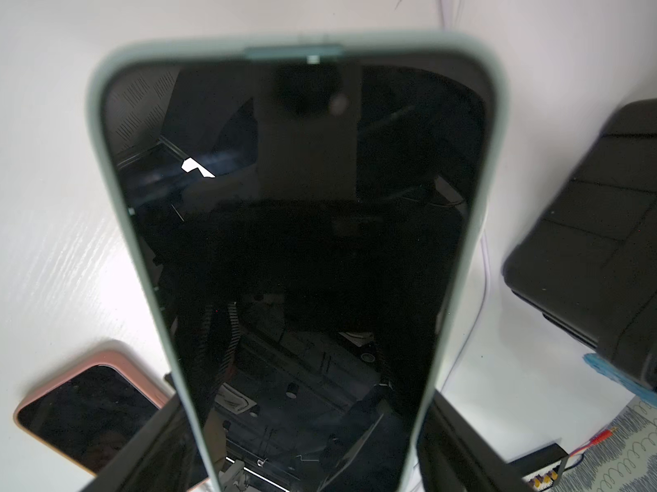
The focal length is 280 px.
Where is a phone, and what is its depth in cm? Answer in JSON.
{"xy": [90, 408], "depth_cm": 19.3}
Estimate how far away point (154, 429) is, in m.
0.07
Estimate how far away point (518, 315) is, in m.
0.29
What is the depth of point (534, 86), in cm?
21.0
